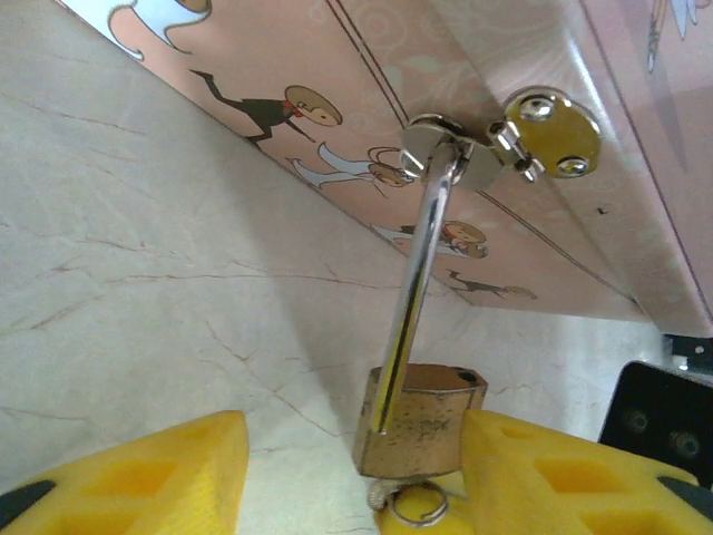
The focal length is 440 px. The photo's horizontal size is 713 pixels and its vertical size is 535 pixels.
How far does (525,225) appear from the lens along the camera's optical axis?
0.361ft

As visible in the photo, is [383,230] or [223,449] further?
[383,230]

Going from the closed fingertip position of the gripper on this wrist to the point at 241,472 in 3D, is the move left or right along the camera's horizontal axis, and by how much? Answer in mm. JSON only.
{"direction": "left", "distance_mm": 23}

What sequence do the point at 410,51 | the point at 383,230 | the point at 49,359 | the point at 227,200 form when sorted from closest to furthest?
the point at 410,51 → the point at 49,359 → the point at 227,200 → the point at 383,230

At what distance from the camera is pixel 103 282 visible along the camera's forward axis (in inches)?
3.74

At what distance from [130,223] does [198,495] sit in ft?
0.20

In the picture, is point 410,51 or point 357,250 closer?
point 410,51

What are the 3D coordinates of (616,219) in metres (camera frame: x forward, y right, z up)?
(0.090, 0.055, 0.010)

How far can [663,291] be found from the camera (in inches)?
4.41

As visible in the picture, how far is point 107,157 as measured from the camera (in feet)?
0.31

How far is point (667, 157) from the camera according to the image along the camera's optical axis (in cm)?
8.5

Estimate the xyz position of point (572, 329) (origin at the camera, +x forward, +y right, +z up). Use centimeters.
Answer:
(28.1, 14.3, -3.9)

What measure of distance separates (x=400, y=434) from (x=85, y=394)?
73mm

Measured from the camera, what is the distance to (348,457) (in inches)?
5.80

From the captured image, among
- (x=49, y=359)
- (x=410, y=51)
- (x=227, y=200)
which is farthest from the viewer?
(x=227, y=200)

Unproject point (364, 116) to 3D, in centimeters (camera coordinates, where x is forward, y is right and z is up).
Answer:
(8.8, 0.3, 3.1)

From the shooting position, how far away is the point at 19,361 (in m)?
0.09

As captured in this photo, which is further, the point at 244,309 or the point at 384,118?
the point at 244,309

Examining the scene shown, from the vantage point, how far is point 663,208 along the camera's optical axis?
0.278ft

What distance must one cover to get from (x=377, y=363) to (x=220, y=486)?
8.6 centimetres

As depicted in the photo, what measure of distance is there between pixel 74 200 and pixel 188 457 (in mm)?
59

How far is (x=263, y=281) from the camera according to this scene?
12.3cm

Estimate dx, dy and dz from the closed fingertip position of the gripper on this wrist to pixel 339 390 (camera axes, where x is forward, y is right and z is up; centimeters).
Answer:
(5.1, -0.4, -0.5)

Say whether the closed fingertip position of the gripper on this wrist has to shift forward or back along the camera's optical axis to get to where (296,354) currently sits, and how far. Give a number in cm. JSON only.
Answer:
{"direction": "forward", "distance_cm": 3.9}

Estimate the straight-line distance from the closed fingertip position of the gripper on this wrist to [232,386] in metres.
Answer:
0.04

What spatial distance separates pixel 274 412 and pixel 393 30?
10.3 centimetres
